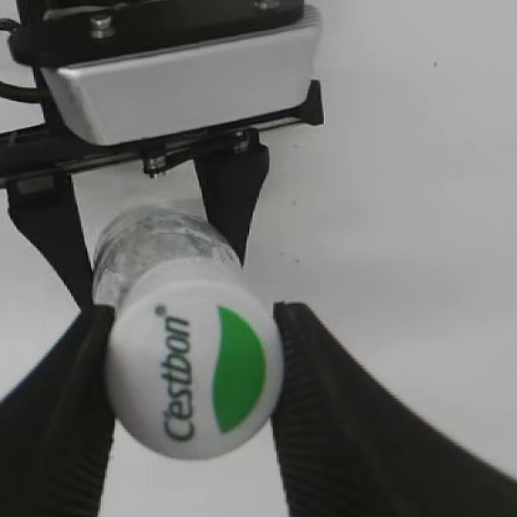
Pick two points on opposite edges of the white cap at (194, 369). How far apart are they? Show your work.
Actual size ~ 3.2 cm
Opposite edges: (194, 259), (194, 459)
Size in pixels = 459 - 259 = 200 px
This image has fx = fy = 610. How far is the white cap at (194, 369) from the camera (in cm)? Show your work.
Depth = focal length * actual size / size in pixels = 610 * 3.2 / 200 = 9.8 cm
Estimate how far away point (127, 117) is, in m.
0.15
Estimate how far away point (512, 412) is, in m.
0.36
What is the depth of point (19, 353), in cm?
32.3
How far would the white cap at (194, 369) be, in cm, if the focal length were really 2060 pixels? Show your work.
Depth = focal length * actual size / size in pixels = 2060 * 3.2 / 200 = 33.0 cm
